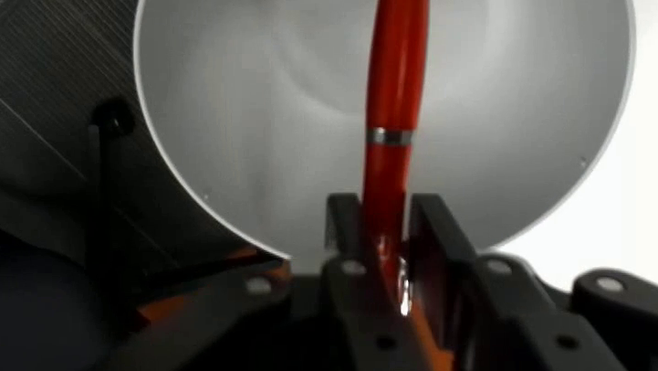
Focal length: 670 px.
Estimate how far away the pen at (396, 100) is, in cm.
16.1
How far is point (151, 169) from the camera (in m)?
1.313
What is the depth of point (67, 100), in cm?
125.9
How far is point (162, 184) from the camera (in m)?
1.328
